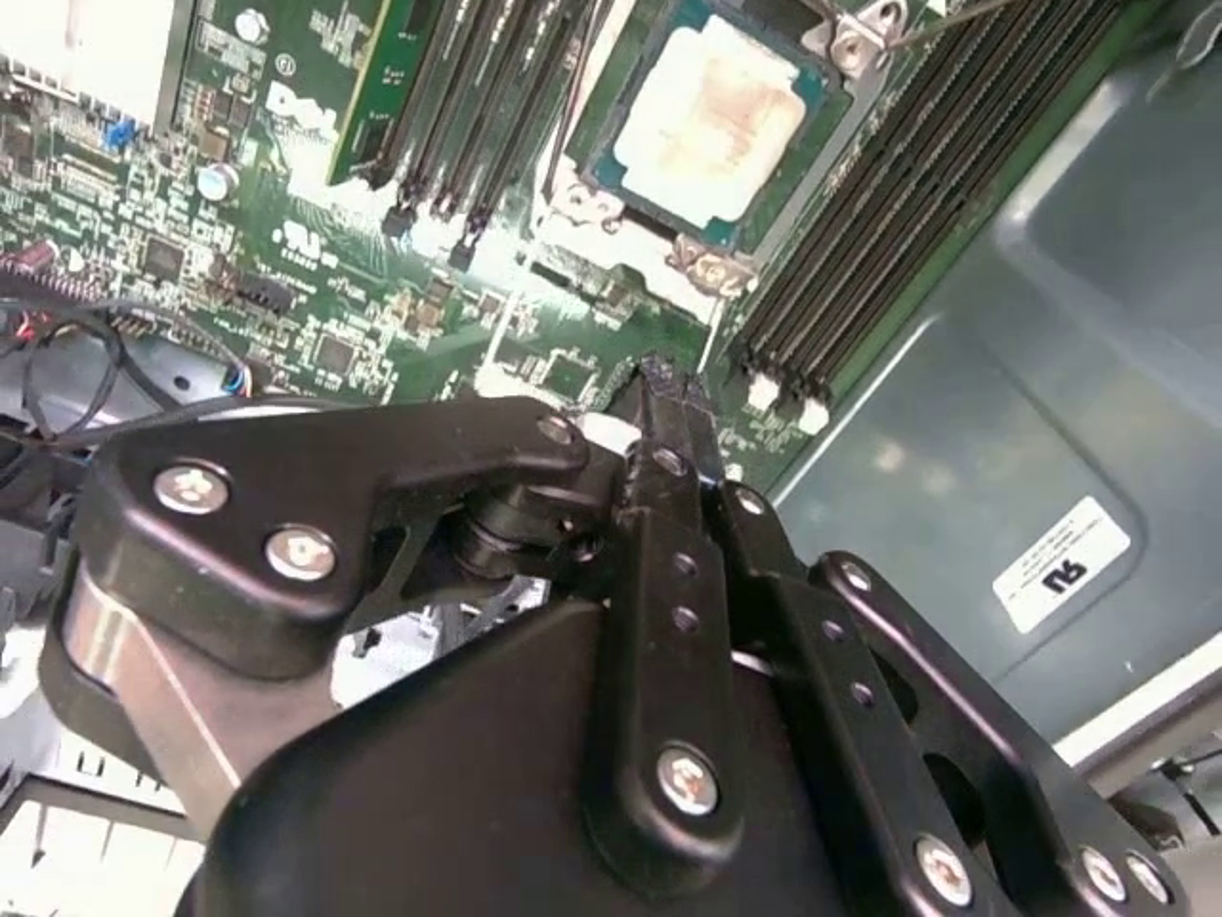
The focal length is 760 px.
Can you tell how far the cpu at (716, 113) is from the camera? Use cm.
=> 20.6
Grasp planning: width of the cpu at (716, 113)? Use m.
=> 0.044
